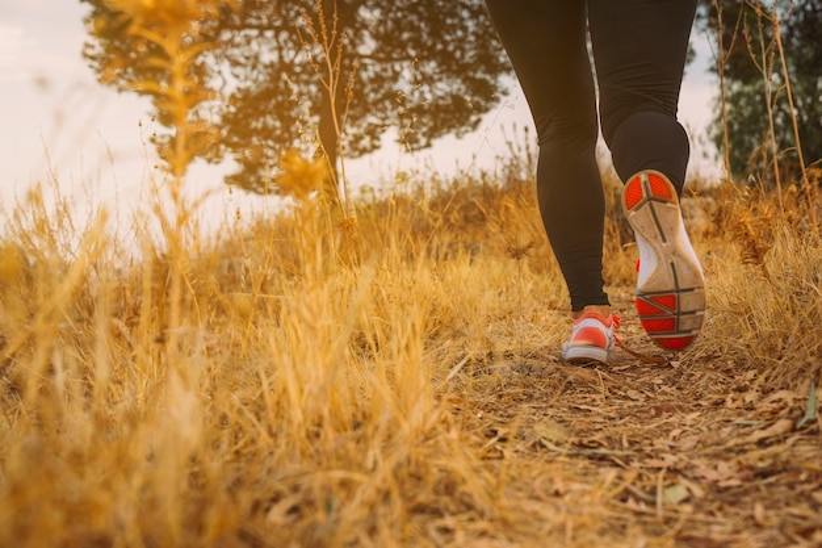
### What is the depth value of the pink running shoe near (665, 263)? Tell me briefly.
Its depth is about 1.30 m.

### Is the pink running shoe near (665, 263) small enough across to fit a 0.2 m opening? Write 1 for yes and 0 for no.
1

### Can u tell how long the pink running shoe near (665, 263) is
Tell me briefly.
Looks like 0.25 m.

